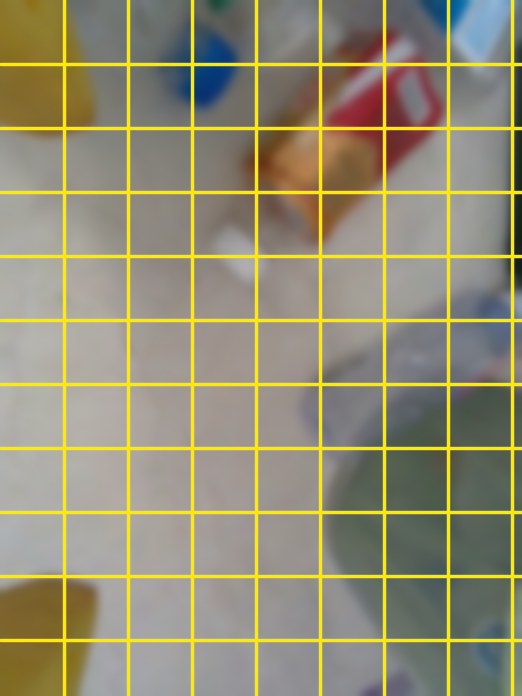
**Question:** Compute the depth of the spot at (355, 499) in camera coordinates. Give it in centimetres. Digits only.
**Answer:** 35.6

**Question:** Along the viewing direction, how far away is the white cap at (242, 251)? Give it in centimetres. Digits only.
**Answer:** 24.4

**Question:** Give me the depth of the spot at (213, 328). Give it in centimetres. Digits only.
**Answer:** 29.4

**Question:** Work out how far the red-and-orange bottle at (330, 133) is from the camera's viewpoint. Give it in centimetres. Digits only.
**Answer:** 22.5

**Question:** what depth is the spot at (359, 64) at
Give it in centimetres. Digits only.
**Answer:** 22.5

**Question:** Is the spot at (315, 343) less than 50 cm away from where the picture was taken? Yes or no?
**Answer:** yes

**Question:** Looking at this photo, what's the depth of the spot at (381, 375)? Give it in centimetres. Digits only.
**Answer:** 31.8

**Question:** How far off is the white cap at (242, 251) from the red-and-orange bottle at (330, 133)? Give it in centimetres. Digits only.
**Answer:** 6.8

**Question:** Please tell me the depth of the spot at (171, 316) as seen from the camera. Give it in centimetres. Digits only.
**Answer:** 28.0

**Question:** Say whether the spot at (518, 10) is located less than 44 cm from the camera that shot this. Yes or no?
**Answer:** yes

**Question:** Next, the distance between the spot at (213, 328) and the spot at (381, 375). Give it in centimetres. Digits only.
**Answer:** 11.2

